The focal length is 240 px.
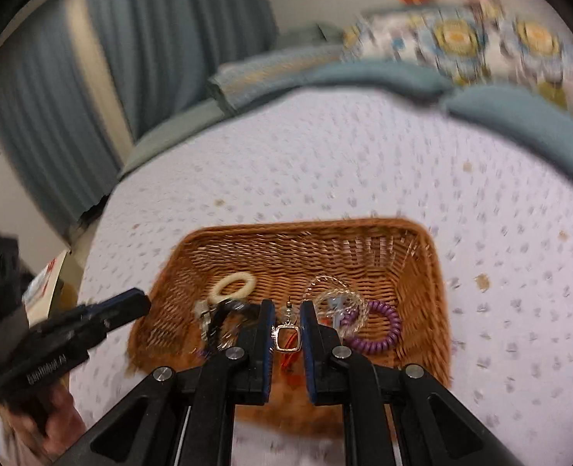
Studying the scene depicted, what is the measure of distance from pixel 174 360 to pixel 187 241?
5.77 inches

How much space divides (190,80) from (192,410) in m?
2.33

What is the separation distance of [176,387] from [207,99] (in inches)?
90.60

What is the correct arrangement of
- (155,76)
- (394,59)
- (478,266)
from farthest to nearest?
(155,76) > (394,59) > (478,266)

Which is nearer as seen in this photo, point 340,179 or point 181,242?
point 181,242

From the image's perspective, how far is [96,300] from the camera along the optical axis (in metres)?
0.33

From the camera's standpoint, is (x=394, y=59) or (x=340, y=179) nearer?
(x=340, y=179)

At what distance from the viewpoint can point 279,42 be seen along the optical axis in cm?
159.9

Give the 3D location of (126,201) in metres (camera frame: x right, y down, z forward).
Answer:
(-0.502, -0.107, 0.621)

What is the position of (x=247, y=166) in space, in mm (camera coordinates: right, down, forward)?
(-86, -149, 515)

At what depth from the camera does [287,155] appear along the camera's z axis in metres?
0.50

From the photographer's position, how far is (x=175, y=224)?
1.408 feet

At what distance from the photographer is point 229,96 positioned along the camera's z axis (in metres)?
0.91

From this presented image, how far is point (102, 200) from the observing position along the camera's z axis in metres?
1.86

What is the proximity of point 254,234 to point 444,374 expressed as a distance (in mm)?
227

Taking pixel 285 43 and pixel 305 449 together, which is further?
pixel 285 43

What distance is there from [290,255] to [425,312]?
0.15 m

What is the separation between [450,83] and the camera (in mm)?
479

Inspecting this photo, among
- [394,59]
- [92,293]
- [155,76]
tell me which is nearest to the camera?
[92,293]

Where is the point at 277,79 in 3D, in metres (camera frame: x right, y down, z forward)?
(-0.038, -0.703, 0.920)

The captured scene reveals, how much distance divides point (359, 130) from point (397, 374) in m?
0.56

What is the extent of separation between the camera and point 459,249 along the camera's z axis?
0.23 m

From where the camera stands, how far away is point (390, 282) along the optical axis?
22.4cm
